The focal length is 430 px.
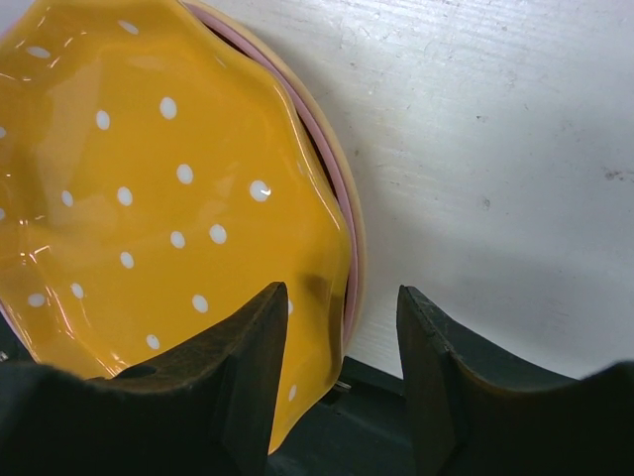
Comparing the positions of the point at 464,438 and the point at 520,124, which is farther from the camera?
the point at 520,124

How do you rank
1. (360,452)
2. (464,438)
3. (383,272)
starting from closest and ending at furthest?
(464,438), (383,272), (360,452)

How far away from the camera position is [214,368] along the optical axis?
7.6cm

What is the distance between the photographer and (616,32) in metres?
0.130

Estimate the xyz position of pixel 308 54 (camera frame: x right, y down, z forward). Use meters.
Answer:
(-0.003, -0.073, 0.172)

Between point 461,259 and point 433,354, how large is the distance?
0.099 metres

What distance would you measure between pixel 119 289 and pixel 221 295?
0.060 m

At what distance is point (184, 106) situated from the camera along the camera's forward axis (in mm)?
163

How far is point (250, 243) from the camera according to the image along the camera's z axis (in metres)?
0.167

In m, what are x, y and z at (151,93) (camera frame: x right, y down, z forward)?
(-0.063, -0.055, 0.168)

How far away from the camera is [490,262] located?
169mm

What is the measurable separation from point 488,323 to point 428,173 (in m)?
0.069

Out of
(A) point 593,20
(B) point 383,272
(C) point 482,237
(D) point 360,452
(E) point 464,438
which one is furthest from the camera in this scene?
(D) point 360,452

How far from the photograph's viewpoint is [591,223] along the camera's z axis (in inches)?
5.92

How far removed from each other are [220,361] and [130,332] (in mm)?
154

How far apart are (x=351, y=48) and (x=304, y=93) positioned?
36mm

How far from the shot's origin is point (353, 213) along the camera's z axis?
15.2 centimetres

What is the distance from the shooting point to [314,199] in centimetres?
14.5

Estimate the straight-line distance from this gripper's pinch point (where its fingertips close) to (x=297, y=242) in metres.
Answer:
0.023

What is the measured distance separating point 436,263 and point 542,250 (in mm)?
42

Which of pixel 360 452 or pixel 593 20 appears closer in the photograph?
pixel 593 20

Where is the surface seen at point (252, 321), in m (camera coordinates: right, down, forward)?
(-0.015, 0.020, 0.104)

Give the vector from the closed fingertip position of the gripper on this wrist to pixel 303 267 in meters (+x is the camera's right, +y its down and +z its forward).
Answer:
(-0.013, -0.007, 0.008)

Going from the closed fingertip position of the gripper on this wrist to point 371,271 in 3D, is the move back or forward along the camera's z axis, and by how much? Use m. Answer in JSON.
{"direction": "forward", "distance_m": 0.042}

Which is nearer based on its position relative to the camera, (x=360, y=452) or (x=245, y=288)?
(x=245, y=288)

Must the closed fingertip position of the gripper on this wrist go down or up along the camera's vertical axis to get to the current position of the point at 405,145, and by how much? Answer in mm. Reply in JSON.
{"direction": "up", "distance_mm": 55}

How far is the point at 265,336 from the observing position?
0.351 feet
